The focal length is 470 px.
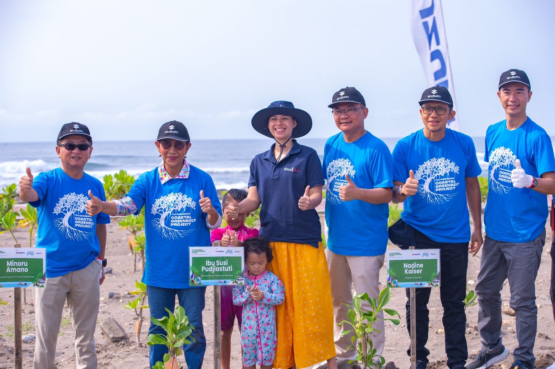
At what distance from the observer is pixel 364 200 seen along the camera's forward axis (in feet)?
11.2

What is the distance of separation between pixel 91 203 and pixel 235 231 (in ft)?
3.51

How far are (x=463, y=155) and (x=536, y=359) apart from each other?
6.07 feet

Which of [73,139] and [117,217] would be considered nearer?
[73,139]

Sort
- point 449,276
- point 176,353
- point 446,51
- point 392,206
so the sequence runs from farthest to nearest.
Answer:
point 392,206
point 446,51
point 449,276
point 176,353

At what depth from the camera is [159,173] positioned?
11.1 feet

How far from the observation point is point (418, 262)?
10.5 feet

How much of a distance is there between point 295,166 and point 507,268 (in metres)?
1.94

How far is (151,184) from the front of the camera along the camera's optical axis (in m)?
3.35

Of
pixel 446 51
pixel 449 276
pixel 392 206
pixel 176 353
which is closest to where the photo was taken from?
pixel 176 353

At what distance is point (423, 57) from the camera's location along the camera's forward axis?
7062 millimetres

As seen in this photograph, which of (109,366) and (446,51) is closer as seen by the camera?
(109,366)

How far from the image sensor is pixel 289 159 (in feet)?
11.2

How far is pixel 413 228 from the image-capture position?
3668mm

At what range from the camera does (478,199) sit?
3725 millimetres

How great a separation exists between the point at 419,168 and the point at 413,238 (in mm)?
543

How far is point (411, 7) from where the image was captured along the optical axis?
7.10 metres

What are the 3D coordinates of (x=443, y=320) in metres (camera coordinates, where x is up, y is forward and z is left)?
(-1.08, 3.74, -1.32)

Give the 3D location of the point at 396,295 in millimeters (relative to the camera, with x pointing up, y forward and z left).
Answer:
(-1374, 5781, -1464)

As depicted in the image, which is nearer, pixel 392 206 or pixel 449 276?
pixel 449 276

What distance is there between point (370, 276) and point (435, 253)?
523 mm

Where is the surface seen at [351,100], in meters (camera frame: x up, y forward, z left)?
(0.63, 3.50, -0.55)

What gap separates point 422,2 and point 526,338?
206 inches
